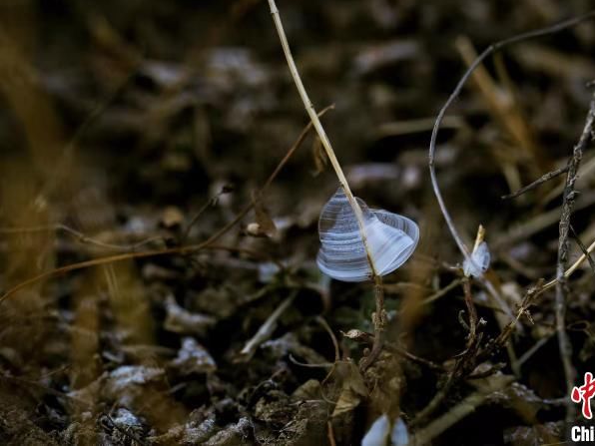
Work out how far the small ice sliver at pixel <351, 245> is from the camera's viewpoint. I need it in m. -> It's about 0.272 metres away.
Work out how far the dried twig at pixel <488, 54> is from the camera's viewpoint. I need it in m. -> It's about 0.306 metres away.
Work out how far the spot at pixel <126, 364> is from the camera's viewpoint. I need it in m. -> It's about 0.303 metres away.
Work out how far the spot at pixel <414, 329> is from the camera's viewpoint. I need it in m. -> It's about 0.304 metres away.
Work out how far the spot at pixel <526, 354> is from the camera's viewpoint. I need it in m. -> It's about 0.296 metres away.
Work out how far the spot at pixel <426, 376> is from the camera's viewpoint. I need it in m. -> It's about 0.283 metres away.
